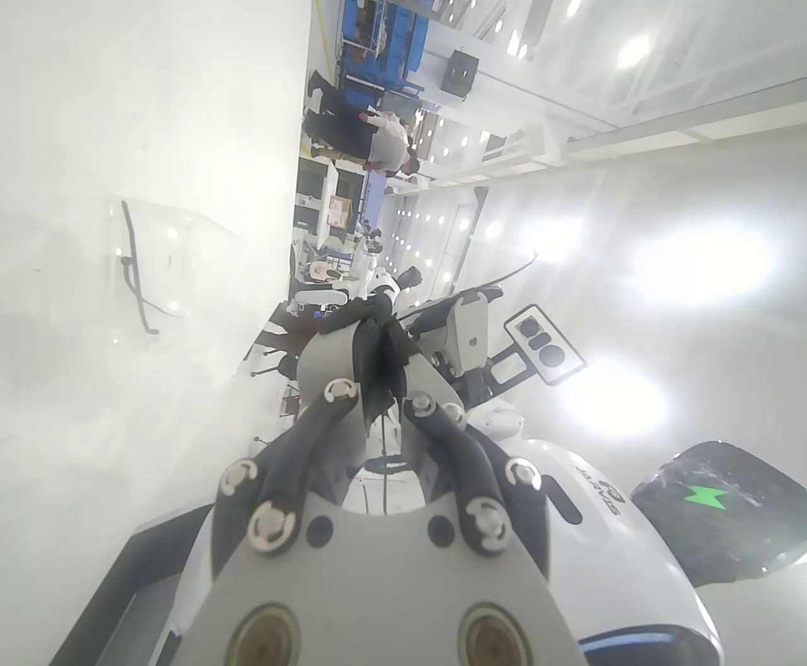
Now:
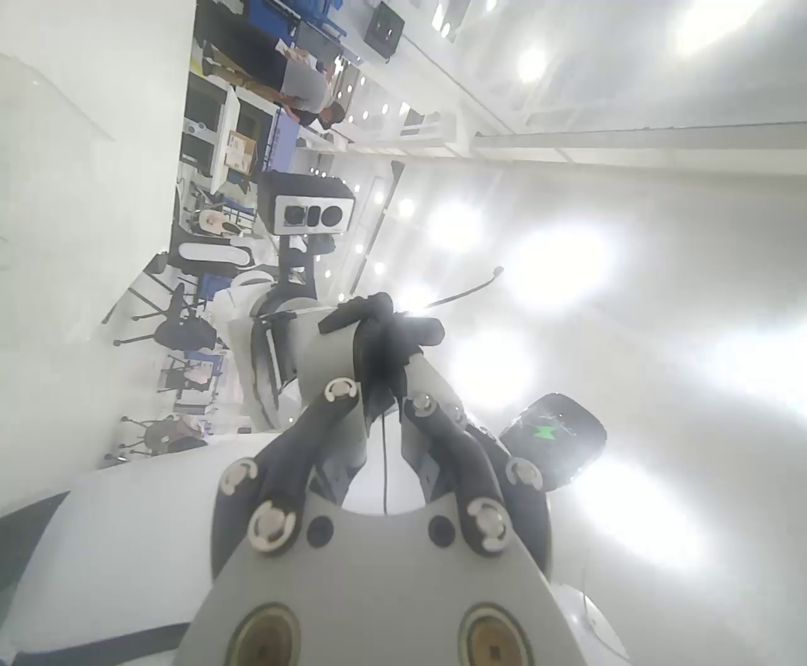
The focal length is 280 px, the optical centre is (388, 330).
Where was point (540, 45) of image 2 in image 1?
[639, 30]
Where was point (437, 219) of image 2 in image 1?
[530, 236]
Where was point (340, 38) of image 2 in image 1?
[419, 94]
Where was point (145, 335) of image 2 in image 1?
[272, 367]
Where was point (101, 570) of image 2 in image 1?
hidden
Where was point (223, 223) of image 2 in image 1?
[327, 270]
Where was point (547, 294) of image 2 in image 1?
[692, 304]
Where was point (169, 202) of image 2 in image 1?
[286, 261]
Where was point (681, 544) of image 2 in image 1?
out of view
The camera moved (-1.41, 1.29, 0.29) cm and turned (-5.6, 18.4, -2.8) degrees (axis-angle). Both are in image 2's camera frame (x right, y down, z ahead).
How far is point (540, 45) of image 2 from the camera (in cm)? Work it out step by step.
Same point in image 1: (639, 30)
Lens distortion: small
Without the rotation = (639, 30) rotated by (5.6, -18.4, 2.8) degrees = (537, 49)
Shift in y = 49 − 45 = 4 px, too small to triangulate
Depth by eye ≈ 412.9 cm
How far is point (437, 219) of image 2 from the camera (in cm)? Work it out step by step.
Same point in image 1: (530, 236)
Lens distortion: small
Without the rotation = (530, 236) rotated by (5.6, -18.4, 2.8) degrees = (437, 220)
Shift in y = 220 − 219 = 1 px, too small to triangulate
Depth by eye ≈ 544.4 cm
